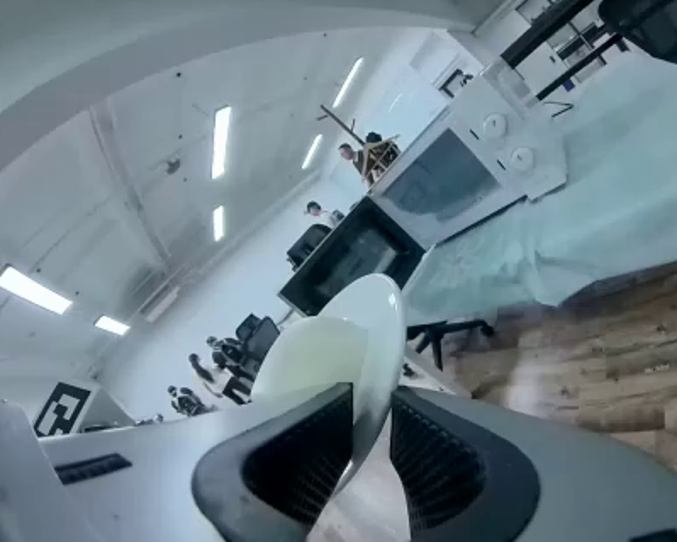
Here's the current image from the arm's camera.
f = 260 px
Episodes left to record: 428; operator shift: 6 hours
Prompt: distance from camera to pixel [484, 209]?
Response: ~19.7 in

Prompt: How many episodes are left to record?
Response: There are 428 episodes left to record.

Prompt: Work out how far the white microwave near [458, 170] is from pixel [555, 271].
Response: ~11.1 in

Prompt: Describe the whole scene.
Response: A gripper with two dark, ridged jaws holds a pale, shallow dish in a tilted, wide-angle view. Behind it are a white microwave with two knobs, a pale blue-green cloth and a wood-look floor. Several people and black office chairs can be seen further back under bright ceiling lights.

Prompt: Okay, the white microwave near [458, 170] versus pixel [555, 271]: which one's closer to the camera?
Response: pixel [555, 271]

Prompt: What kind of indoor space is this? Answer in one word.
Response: Workspace

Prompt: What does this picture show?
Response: It shows a gripper holding a light-coloured dish near a microwave, with people in the background.

